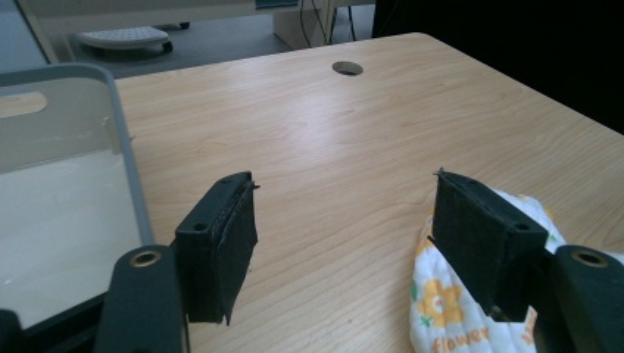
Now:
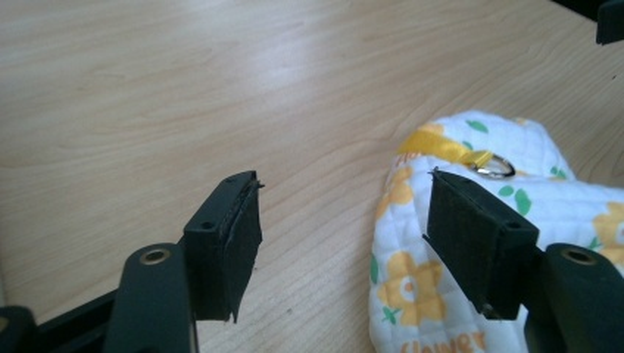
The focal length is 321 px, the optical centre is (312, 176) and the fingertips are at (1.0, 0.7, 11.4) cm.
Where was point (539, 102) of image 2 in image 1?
[542, 182]
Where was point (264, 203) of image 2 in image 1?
[328, 244]
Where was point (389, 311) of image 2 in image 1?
[424, 318]
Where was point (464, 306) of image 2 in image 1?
[475, 313]
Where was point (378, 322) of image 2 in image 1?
[417, 326]
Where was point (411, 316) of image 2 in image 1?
[440, 322]
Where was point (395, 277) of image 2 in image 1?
[429, 296]
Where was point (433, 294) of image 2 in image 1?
[455, 307]
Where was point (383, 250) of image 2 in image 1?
[421, 277]
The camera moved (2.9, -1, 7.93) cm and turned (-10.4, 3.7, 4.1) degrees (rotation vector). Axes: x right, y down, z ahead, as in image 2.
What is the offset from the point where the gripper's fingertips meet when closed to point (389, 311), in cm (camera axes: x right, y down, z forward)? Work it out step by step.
In image 1: (424, 318)
Lens distortion: small
Without the rotation = (424, 318) rotated by (10.4, -3.7, -4.1) degrees = (403, 244)
Parallax in y = 244 - 311 = -67 px
Pixels from centre = 244 - 176 = 68 px
Depth = (focal length * move down - pixels from centre * move ahead) / parallax = (321 * (-1) - 68 * 7.93) / (-67) = (-321 - 539.24) / (-67) = -860.24 / (-67) = 12.8 cm
Right of the camera = (x - centre x) * depth / focal length = (389 - 312) * 12.8 / 321 = 3.1 cm
Down from the camera = (y - centre y) * depth / focal length = (311 - 176) * 12.8 / 321 = 5.4 cm
From the fingertips = (right, down, depth) - fingertips = (3.1, 5.4, 12.8) - (1.0, 0.7, 11.4) = (2.1, 4.7, 1.4) cm
Would the fingertips close on that exact spot? no
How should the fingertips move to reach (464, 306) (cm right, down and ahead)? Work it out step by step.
In image 1: (475, 313)
Lens distortion: small
Without the rotation = (475, 313) rotated by (10.4, -3.7, -4.1) degrees = (448, 235)
Parallax in y = 235 - 306 = -71 px
Pixels from centre = 235 - 176 = 59 px
Depth = (focal length * move down - pixels from centre * move ahead) / parallax = (321 * (-1) - 59 * 7.93) / (-71) = (-321 - 467.87) / (-71) = -788.87 / (-71) = 11.1 cm
Right of the camera = (x - centre x) * depth / focal length = (464 - 312) * 11.1 / 321 = 5.3 cm
Down from the camera = (y - centre y) * depth / focal length = (306 - 176) * 11.1 / 321 = 4.5 cm
From the fingertips = (right, down, depth) - fingertips = (5.3, 4.5, 11.1) - (1.0, 0.7, 11.4) = (4.3, 3.8, -0.3) cm
Would the fingertips close on that exact spot? no
